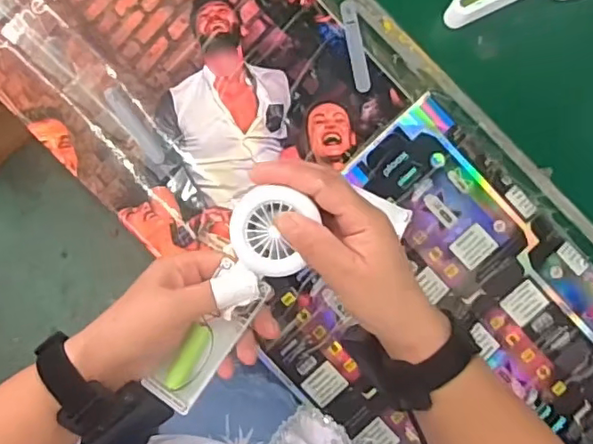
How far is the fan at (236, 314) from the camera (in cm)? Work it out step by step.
Edges: (295, 190), (176, 413)
Physical size ≈ 16.7 cm
Size in the image = √((295 − 176)² + (413 − 190)²) = 253 px
Focal length ≈ 570 px
Distance = focal length × physical size / size in the image = 570 × 16.7 / 253 = 37.6 cm
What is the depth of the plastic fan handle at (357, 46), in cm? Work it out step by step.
Edges: (345, 0), (365, 94)
Physical size ≈ 10.2 cm
Size in the image = √((365 − 345)² + (94 − 0)²) = 96 px
Distance = focal length × physical size / size in the image = 570 × 10.2 / 96 = 60.6 cm
